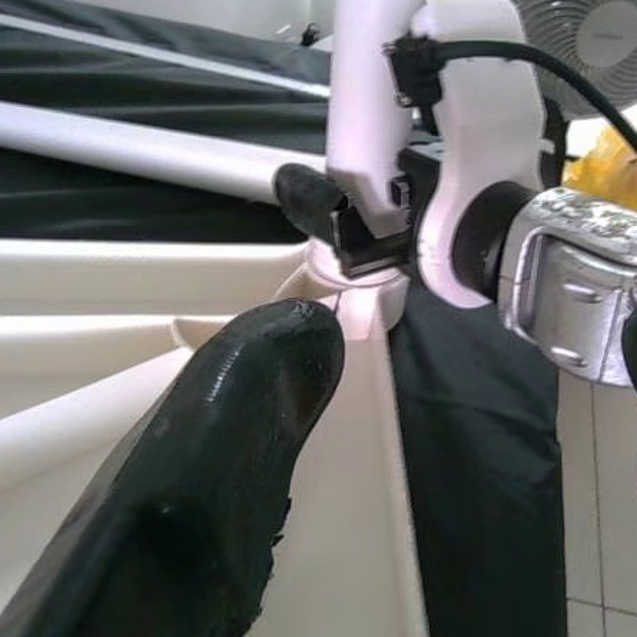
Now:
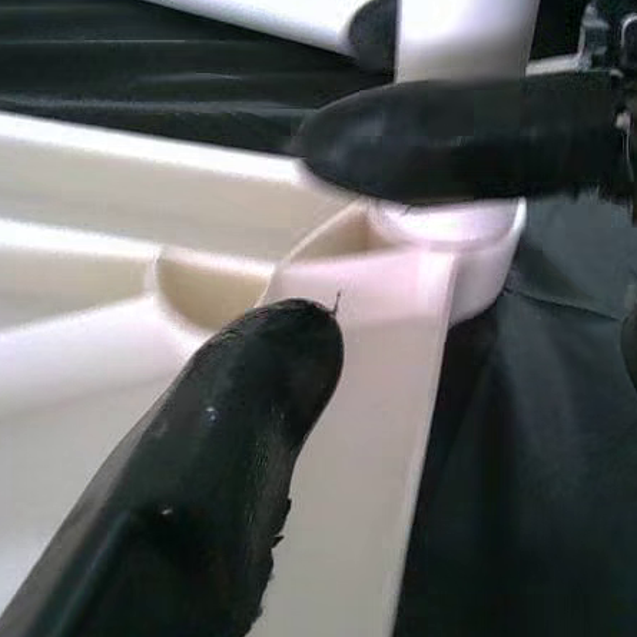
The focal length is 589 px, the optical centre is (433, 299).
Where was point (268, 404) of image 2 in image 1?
on the gripper
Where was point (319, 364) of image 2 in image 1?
on the gripper
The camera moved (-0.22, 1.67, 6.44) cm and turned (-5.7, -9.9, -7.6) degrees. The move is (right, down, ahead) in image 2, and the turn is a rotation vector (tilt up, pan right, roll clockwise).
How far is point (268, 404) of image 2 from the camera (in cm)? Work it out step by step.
Same point in image 1: it moves with the camera, so can't triangulate
Depth ≈ 7.2 cm
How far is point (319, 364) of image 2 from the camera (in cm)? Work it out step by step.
Same point in image 1: it moves with the camera, so can't triangulate
Depth ≈ 9.2 cm
